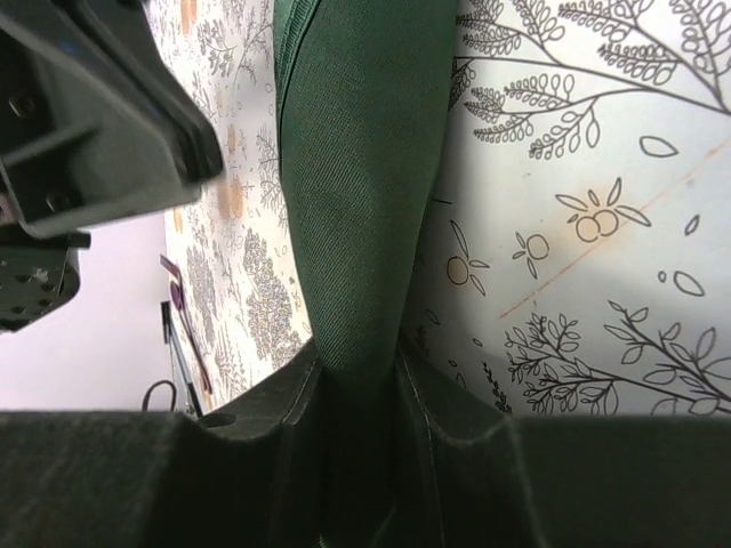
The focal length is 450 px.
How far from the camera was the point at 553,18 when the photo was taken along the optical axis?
89mm

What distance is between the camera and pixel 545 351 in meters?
0.10

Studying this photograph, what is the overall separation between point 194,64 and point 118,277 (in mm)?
500

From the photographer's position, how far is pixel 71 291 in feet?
0.87

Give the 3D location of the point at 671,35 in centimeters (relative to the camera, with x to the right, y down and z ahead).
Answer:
(4.9, -3.9, 7.2)

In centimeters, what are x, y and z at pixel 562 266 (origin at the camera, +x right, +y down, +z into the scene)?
(4.2, -0.3, 9.5)

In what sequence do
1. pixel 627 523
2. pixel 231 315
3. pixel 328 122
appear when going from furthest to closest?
pixel 231 315, pixel 328 122, pixel 627 523

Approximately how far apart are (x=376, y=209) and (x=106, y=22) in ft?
0.29

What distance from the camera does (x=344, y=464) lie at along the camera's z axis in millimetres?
118

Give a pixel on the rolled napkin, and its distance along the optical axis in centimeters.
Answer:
(354, 148), 10.0 centimeters

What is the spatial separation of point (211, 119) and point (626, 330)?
0.34 metres

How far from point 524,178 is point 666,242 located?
0.03 meters

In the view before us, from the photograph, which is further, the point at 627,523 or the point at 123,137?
the point at 123,137

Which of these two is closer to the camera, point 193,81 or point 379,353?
point 379,353

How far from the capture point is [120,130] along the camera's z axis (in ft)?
0.35

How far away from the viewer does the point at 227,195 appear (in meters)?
0.33

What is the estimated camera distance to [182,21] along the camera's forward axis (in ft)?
1.31

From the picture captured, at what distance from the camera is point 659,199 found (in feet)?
0.25
